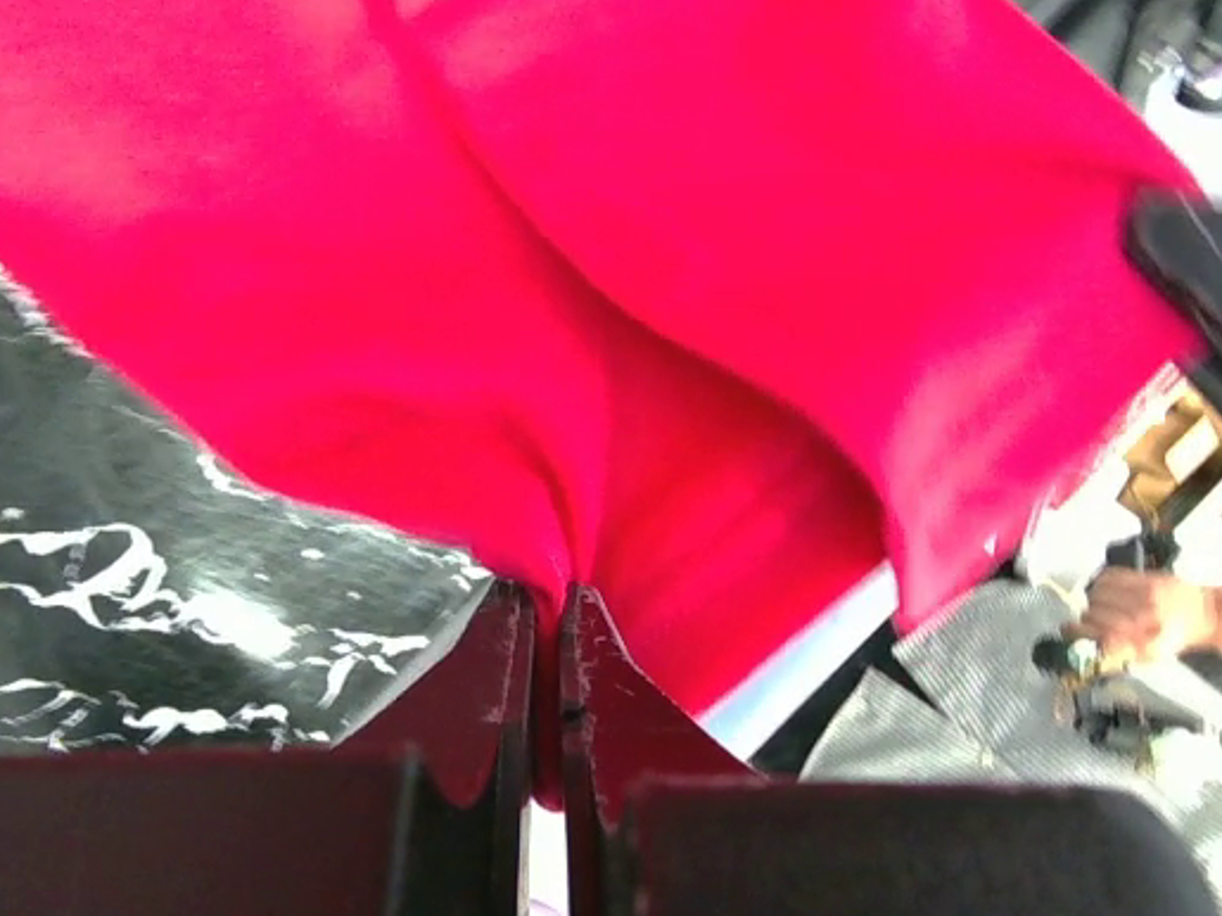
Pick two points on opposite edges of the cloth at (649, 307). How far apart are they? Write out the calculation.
Physical size ≈ 20.6 cm
Edges: (48, 307), (1166, 307)
Apparent size = 1166 − 48 = 1118 px
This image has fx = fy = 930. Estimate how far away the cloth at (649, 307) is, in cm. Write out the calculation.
Distance = focal length × physical size / apparent size = 930 × 20.6 / 1118 = 17.1 cm
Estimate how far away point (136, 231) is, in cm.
16.1
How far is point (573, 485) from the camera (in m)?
0.16
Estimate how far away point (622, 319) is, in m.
0.17
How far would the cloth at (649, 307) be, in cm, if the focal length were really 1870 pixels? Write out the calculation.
Distance = focal length × physical size / apparent size = 1870 × 20.6 / 1118 = 34.5 cm
